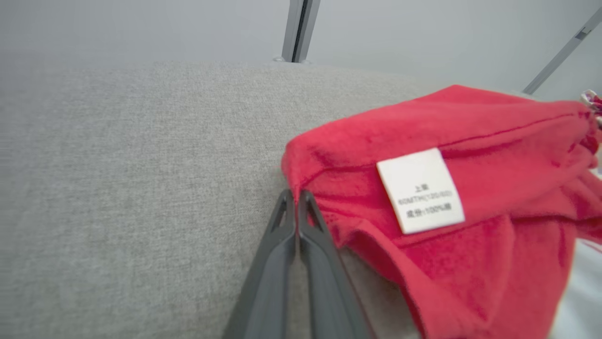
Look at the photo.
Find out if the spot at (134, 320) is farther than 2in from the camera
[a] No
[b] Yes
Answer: b
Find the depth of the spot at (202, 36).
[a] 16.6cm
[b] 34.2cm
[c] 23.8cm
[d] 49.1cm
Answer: d
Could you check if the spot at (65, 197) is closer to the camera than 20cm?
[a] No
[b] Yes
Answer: b
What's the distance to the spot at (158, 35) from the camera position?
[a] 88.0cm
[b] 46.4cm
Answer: b
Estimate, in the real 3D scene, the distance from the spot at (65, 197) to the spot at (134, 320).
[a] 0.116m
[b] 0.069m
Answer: b
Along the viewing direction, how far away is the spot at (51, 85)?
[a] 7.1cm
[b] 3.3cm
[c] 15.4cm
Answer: c
